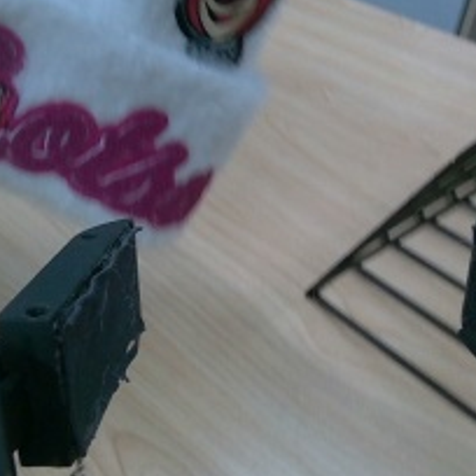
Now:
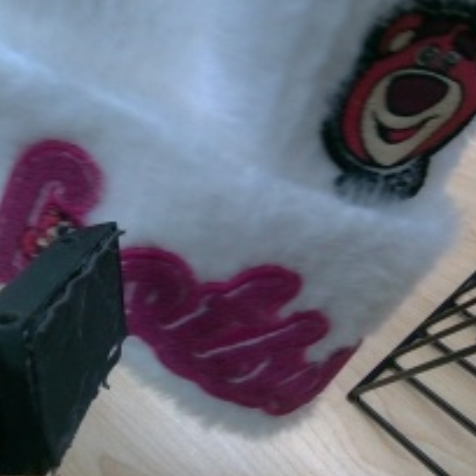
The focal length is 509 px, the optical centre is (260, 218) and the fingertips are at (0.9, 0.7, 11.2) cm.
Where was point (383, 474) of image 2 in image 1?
[344, 365]
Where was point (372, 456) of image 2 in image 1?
[331, 347]
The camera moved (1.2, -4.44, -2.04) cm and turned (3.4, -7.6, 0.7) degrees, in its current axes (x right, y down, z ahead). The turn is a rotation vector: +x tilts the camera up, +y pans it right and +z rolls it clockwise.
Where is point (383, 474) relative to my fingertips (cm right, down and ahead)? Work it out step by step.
Match in image 1: (344, 365)
Lens distortion: small
Without the rotation = (344, 365) rotated by (-3.4, 7.6, -0.7) degrees = (420, 402)
Shift in y = 402 - 474 = -72 px
Pixels from centre = 402 - 218 = 184 px
Depth = (focal length * move down - pixels from centre * move ahead) / shift = (509 * (-4.44) - 184 * (-2.04)) / (-72) = (-2259.96 - (-375.36)) / (-72) = -1884.6 / (-72) = 26.2 cm
Right of the camera = (x - centre x) * depth / focal length = (383 - 260) * 26.2 / 509 = 6.3 cm
Down from the camera = (y - centre y) * depth / focal length = (474 - 218) * 26.2 / 509 = 13.2 cm
Offset = (right, down, depth) - fingertips = (6.3, 13.2, 26.2) - (0.9, 0.7, 11.2) = (5.4, 12.5, 15.0) cm
Between the fingers? no
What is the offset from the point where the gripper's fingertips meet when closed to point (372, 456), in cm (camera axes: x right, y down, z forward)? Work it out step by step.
Match in image 1: (331, 347)
Lens distortion: small
Without the rotation = (331, 347) rotated by (-3.4, 7.6, -0.7) degrees = (405, 383)
Shift in y = 383 - 456 = -73 px
Pixels from centre = 383 - 218 = 165 px
Depth = (focal length * move down - pixels from centre * move ahead) / shift = (509 * (-4.44) - 165 * (-2.04)) / (-73) = (-2259.96 - (-336.6)) / (-73) = -1923.36 / (-73) = 26.3 cm
Right of the camera = (x - centre x) * depth / focal length = (372 - 260) * 26.3 / 509 = 5.8 cm
Down from the camera = (y - centre y) * depth / focal length = (456 - 218) * 26.3 / 509 = 12.3 cm
Offset = (right, down, depth) - fingertips = (5.8, 12.3, 26.3) - (0.9, 0.7, 11.2) = (4.9, 11.6, 15.1) cm
Between the fingers? no
